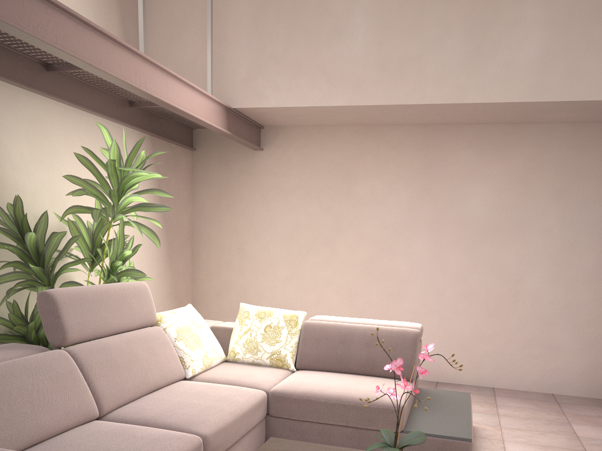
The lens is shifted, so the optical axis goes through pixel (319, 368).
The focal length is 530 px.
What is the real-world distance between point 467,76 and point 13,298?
11.2 ft

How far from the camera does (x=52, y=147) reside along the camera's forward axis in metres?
3.45

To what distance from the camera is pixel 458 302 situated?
478cm

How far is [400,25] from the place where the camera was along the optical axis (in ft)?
12.6

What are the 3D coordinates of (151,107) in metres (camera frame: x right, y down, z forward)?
(-1.36, -2.12, 4.34)

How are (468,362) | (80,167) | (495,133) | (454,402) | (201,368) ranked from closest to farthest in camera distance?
(201,368) → (454,402) → (80,167) → (495,133) → (468,362)

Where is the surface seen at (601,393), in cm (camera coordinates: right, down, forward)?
(245, 23, 462)

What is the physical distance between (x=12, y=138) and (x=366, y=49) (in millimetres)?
2502

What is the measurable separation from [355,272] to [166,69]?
2.31 meters

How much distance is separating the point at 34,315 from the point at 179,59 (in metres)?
2.54

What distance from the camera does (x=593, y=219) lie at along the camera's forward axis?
14.3 feet

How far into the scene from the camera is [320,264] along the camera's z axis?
5.04 meters

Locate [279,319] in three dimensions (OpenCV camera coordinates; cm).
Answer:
(-27, -33, 360)

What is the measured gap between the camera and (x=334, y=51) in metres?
3.98

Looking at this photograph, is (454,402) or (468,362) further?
(468,362)

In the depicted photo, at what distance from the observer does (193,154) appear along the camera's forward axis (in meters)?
5.14

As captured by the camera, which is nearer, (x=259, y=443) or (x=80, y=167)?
(x=259, y=443)

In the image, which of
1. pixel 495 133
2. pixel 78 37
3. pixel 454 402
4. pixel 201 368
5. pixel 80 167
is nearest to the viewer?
pixel 78 37

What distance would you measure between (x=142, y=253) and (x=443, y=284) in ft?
8.66

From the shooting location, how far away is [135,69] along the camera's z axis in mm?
3075

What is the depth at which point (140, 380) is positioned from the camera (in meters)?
2.73

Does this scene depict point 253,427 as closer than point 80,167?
Yes

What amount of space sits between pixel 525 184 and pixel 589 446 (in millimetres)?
2272
